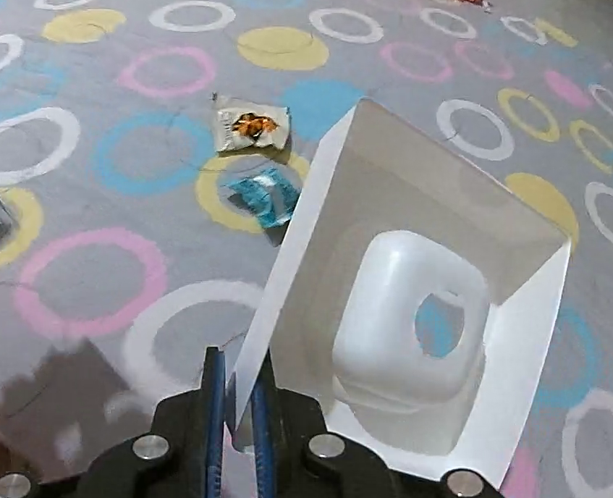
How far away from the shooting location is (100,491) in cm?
6.0

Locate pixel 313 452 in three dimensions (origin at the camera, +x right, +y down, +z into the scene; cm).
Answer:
(0.2, 3.8, 7.7)

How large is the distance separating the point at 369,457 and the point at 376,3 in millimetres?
717

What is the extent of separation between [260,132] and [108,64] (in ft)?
0.681

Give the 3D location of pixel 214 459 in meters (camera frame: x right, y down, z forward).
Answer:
(-0.016, 0.040, 0.077)

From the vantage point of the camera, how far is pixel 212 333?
294 mm

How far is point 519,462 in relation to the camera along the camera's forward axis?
0.283 meters

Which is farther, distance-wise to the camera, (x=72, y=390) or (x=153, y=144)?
(x=153, y=144)

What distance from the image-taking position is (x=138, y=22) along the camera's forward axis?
1.615 ft

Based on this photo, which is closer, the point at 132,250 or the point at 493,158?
the point at 132,250

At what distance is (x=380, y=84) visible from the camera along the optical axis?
498 millimetres

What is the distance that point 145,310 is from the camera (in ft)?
0.959

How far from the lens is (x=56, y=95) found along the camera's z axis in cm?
39.4

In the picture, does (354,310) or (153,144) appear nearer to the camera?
(354,310)

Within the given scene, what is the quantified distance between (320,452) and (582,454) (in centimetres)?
34.7

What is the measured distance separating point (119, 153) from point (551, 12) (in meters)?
1.046

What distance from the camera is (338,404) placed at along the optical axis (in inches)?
5.69

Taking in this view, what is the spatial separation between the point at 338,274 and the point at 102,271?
0.217 meters

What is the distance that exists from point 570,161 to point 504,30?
34.5 centimetres

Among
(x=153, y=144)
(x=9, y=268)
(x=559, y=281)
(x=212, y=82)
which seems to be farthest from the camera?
(x=212, y=82)

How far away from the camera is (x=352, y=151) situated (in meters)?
0.163

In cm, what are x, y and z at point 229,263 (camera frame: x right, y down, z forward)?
(-5.7, 1.0, 32.8)

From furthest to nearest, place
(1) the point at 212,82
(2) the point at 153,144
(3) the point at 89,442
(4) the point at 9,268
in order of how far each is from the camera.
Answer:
(1) the point at 212,82
(2) the point at 153,144
(4) the point at 9,268
(3) the point at 89,442
